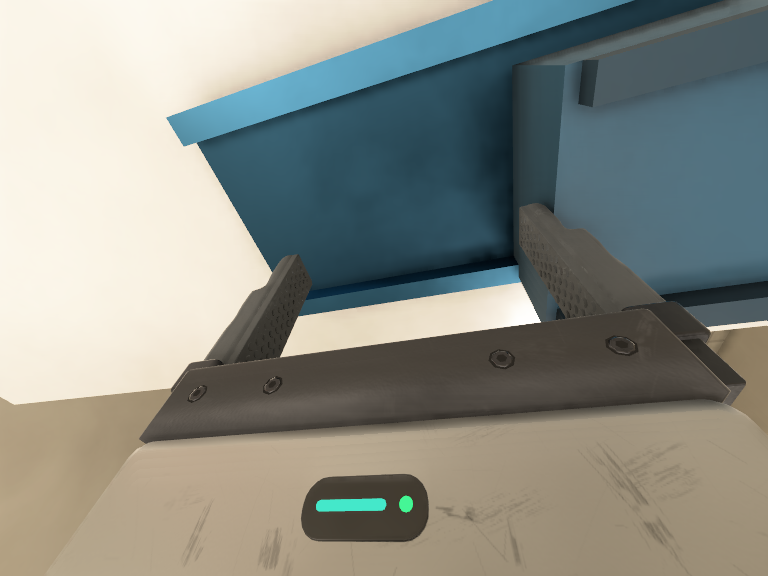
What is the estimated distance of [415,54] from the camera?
134mm

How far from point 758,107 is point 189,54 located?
25.7 cm

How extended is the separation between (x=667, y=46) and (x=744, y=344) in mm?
1822

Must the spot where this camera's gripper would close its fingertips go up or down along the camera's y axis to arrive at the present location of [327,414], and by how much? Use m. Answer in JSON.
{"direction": "down", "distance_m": 0.045}

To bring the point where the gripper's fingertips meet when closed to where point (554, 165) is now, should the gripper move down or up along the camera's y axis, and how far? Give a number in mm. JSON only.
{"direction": "up", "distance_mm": 27}

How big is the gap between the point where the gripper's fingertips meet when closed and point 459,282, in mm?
74

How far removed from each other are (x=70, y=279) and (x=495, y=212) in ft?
1.279

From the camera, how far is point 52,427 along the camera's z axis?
1007 millimetres

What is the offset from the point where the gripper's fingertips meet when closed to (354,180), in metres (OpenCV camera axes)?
(-0.029, -0.047, 0.032)

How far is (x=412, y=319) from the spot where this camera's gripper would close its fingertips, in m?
0.139

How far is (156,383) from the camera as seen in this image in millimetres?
386

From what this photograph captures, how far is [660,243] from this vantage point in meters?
0.126

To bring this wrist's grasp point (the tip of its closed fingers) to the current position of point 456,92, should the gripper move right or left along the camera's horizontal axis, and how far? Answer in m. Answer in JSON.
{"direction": "right", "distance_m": 0.027}

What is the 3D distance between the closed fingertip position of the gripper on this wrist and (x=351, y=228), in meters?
0.065

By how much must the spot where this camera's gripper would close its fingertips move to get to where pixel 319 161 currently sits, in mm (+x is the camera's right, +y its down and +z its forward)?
(-50, -56, 26)

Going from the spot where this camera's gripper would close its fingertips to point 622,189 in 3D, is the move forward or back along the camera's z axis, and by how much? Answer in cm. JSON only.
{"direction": "back", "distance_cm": 3.7}

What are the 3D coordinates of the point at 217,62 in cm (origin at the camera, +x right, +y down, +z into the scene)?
(-9.7, -13.1, 17.0)

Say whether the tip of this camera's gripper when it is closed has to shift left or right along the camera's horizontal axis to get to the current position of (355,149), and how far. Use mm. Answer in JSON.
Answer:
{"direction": "left", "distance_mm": 27}

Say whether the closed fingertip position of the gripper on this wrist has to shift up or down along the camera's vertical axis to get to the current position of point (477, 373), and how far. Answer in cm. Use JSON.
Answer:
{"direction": "down", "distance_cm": 3.7}

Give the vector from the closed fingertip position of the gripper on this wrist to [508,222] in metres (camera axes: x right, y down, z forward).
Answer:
(0.071, -0.023, 0.040)
